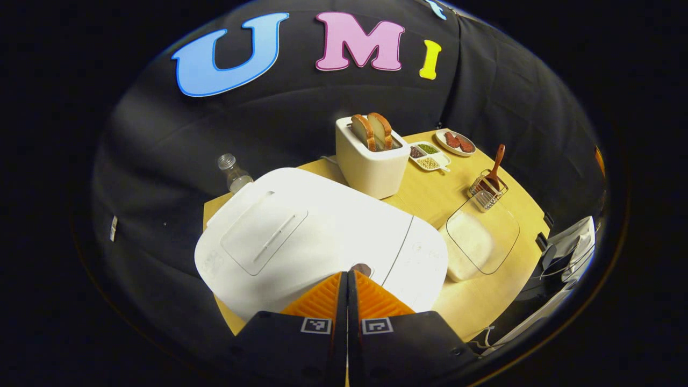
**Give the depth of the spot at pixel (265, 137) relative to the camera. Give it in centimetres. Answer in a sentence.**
It's 44.1 cm away.

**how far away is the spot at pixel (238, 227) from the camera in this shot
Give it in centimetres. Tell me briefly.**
Roughly 17.4 cm from the viewpoint.

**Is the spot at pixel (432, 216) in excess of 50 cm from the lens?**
no

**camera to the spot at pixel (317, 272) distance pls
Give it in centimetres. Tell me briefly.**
Looks like 14.3 cm.

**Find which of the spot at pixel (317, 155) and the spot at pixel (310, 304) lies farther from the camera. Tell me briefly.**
Farther: the spot at pixel (317, 155)

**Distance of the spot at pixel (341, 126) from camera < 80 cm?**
yes

